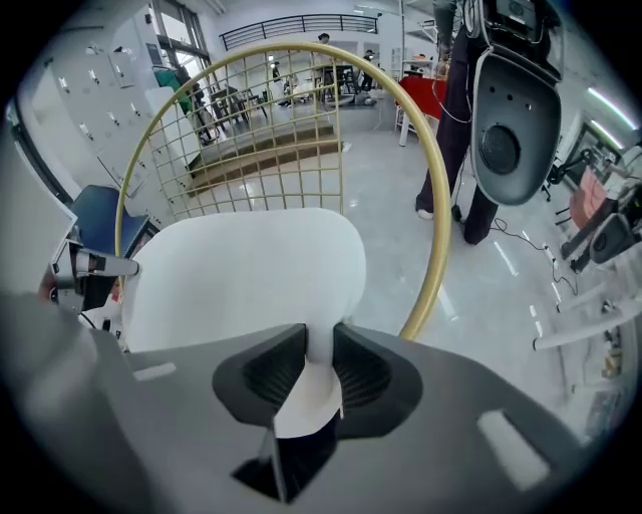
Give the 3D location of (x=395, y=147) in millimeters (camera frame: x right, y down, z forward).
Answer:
(825, -1171, 1389)

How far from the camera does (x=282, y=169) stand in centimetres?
131.2

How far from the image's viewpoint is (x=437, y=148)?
0.298 feet

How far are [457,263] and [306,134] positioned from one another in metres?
1.832

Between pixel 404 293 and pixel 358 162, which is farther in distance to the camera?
pixel 358 162

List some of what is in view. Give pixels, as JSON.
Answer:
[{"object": "person", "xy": [467, 120]}, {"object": "cushion", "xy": [241, 281]}]

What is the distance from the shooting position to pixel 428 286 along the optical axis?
10.1 centimetres

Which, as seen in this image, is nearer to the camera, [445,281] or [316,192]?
[445,281]

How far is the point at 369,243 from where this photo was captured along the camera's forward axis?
0.766 metres

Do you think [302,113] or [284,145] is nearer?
[284,145]

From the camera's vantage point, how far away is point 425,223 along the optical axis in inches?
31.29

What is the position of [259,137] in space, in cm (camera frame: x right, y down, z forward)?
(-75.4, -140.3, 150.7)

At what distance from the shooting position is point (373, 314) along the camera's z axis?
582 millimetres

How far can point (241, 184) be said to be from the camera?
1.273 metres

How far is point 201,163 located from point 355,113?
6.778 feet

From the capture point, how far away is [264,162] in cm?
132.2

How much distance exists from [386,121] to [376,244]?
2.140 m

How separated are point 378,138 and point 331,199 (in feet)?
4.468
